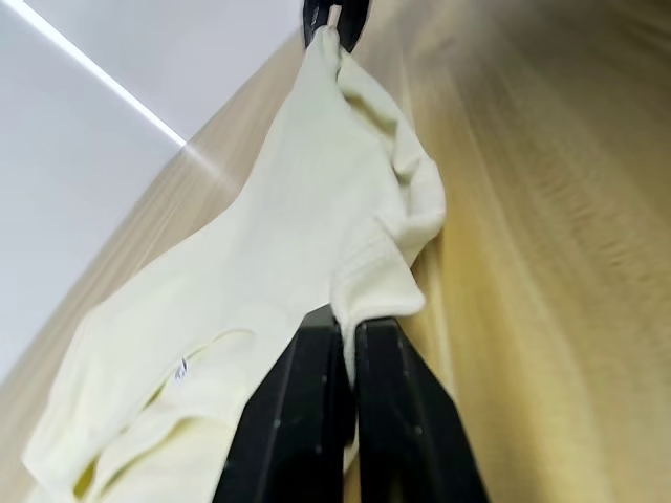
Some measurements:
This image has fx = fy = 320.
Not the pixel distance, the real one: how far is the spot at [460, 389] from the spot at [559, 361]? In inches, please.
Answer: 1.2 inches
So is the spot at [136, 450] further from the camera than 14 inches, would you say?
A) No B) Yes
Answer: A)
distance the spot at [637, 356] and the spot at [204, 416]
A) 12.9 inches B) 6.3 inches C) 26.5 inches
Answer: B)
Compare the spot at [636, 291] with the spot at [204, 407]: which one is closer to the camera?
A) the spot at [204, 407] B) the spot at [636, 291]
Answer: B)
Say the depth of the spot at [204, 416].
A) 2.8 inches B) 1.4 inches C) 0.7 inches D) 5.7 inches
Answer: D)
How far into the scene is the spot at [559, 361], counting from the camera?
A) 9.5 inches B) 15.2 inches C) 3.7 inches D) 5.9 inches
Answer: C)
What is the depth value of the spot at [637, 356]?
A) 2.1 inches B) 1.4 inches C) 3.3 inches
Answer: C)
